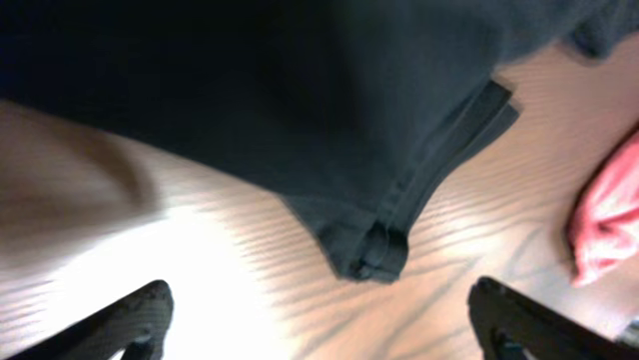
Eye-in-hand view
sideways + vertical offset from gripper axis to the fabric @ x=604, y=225 To line the gripper up with the fabric @ x=604, y=225 in its own frame, it should move 27.6 centimeters to the right and 10.5 centimeters down.
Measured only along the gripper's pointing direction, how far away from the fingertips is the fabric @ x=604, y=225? About 19.2 centimeters, forward only.
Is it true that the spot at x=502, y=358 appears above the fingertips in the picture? No.
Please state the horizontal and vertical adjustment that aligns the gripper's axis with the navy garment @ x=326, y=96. Move the gripper 0.3 centimeters to the right and 4.4 centimeters up.
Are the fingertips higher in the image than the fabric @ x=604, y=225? No.
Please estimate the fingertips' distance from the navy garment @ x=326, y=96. It measures 8.1 centimeters.
